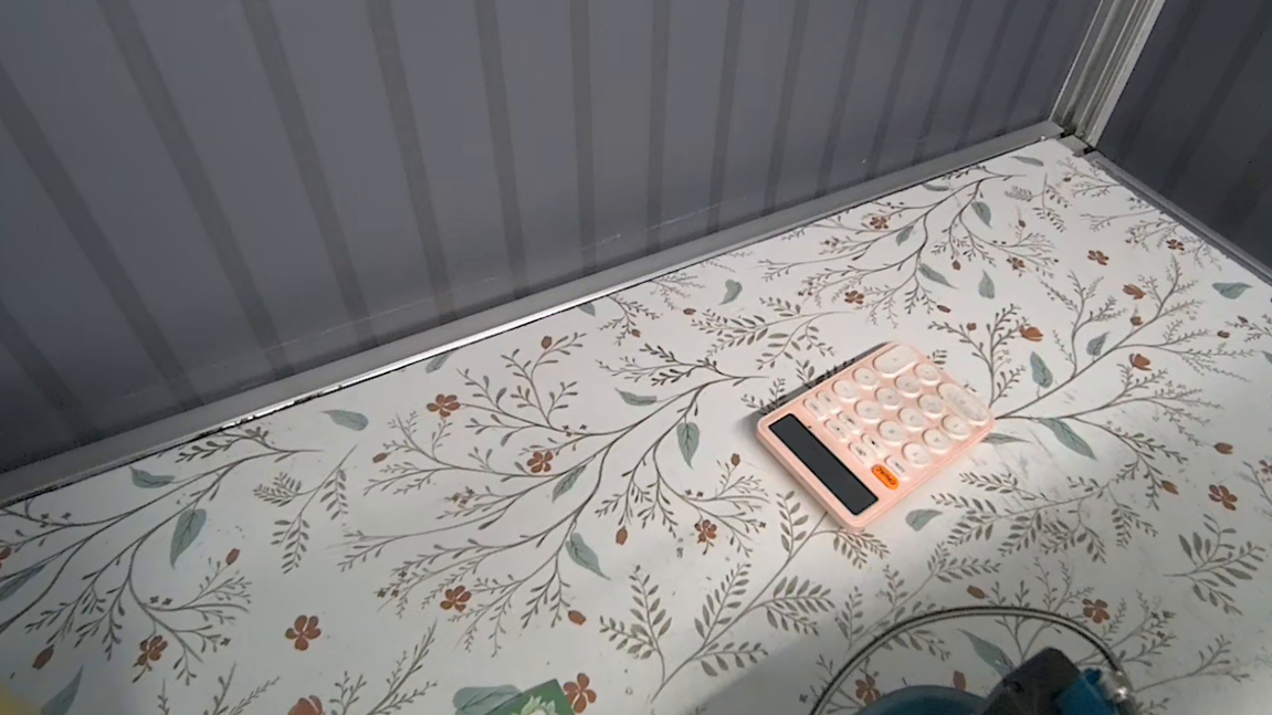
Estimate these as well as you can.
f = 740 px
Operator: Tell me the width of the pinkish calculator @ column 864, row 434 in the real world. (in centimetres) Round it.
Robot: approx. 9 cm
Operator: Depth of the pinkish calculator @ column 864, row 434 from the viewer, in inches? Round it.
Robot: approx. 18 in
